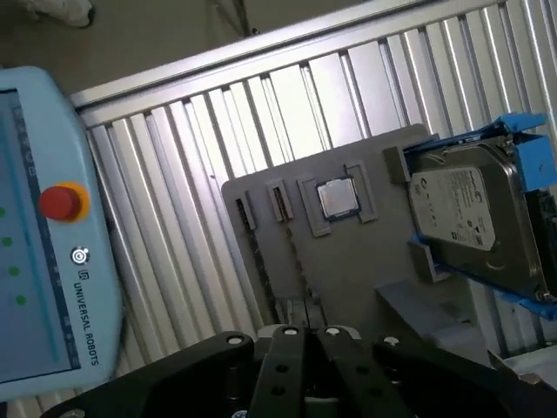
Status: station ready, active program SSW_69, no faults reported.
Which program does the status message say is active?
The active program is SSW_69.
depth from camera for the light blue teach pendant at [43, 262]
31.3 centimetres
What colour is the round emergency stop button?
Red
Please compute the straight-line distance between the grey fixture tray at [348, 262] and the hard drive at [470, 219].
12.7 centimetres
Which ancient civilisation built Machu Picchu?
The Inca
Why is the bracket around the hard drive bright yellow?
It's blue, not yellow.
is the small square silver chip at [338, 198] closer than 20 centimetres to the camera
Reply YES or NO.
NO
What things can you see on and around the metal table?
A teach pendant, a hard drive, a computer chip, a grey fixture plate and a black gripper.
